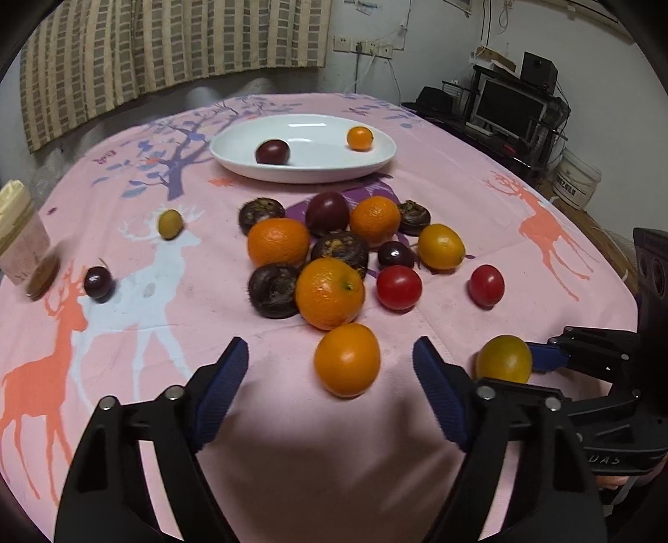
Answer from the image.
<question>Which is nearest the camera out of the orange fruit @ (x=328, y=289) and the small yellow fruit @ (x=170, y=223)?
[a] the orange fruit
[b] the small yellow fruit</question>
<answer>a</answer>
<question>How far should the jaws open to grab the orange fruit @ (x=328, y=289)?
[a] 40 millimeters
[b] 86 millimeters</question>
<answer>a</answer>
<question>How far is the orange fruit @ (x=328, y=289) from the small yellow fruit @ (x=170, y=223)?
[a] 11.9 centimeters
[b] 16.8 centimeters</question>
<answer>b</answer>
